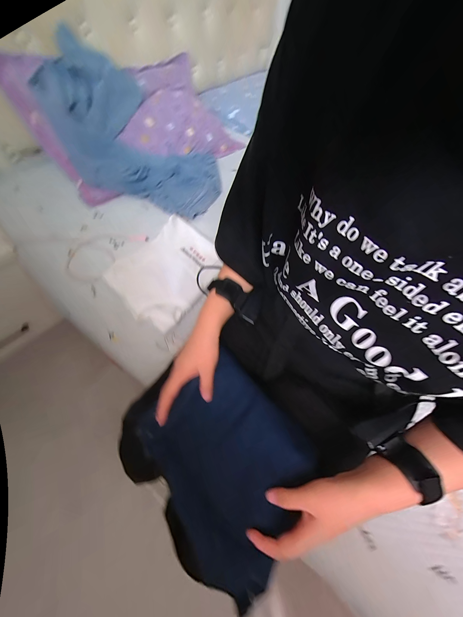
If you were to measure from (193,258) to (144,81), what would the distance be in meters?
0.641

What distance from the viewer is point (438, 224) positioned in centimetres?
15.5

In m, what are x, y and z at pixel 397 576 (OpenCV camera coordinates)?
(0.272, 0.439, 0.344)

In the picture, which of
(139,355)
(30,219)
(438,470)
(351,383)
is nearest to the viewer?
(438,470)

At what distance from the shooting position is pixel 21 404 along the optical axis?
786 millimetres

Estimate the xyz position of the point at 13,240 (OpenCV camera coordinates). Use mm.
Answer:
(-667, -210, 642)

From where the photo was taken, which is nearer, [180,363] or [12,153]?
[180,363]

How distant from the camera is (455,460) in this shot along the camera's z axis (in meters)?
0.246

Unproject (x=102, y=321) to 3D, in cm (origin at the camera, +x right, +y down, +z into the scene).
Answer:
(-32.7, 3.3, 53.1)

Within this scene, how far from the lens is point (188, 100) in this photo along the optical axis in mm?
796

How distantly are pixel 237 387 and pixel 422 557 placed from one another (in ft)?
1.364

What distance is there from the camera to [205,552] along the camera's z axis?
0.276 meters

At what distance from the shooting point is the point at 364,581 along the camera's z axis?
0.350 meters

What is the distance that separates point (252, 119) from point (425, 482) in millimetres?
1291

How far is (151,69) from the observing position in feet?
2.336

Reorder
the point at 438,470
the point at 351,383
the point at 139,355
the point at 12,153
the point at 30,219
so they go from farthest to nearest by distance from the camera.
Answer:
1. the point at 12,153
2. the point at 30,219
3. the point at 139,355
4. the point at 351,383
5. the point at 438,470

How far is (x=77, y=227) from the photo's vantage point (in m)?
0.632

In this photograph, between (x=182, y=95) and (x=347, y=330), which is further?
(x=182, y=95)

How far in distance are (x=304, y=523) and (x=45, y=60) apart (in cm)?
104.2

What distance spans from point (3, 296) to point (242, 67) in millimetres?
1391

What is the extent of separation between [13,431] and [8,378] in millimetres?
189

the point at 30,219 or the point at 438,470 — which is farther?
the point at 30,219

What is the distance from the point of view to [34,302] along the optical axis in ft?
2.516
